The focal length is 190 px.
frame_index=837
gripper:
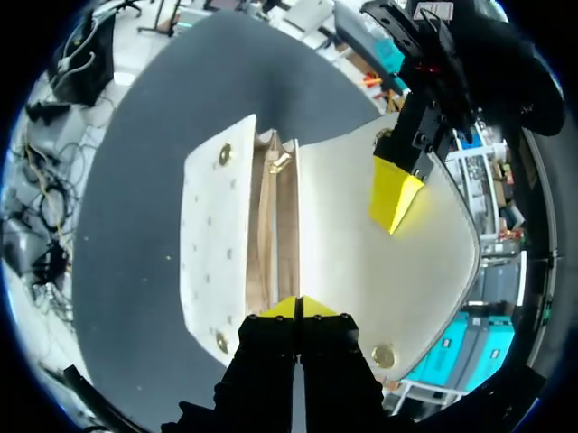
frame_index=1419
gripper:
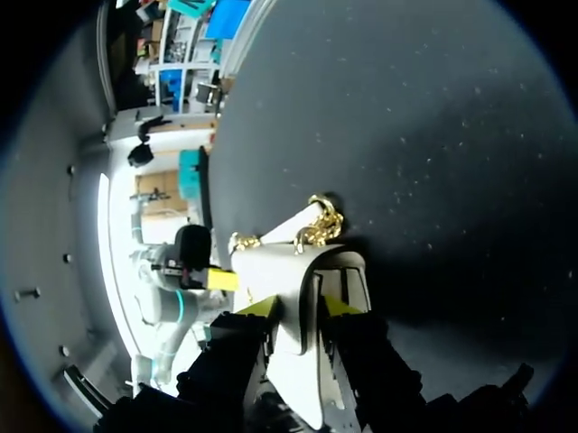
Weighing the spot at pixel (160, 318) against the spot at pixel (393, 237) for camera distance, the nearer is the spot at pixel (393, 237).
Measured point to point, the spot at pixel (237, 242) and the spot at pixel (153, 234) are 2993mm apart.
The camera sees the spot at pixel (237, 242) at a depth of 244mm.
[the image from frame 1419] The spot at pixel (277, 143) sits 183mm from the camera.
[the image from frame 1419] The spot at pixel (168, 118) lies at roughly 2335mm from the camera.
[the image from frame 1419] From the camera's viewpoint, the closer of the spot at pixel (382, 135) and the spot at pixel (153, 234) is the spot at pixel (382, 135).
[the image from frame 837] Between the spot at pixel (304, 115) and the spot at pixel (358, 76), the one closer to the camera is the spot at pixel (304, 115).
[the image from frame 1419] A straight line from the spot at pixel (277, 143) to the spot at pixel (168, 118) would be 3532mm long.
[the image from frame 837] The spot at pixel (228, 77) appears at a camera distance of 247mm.
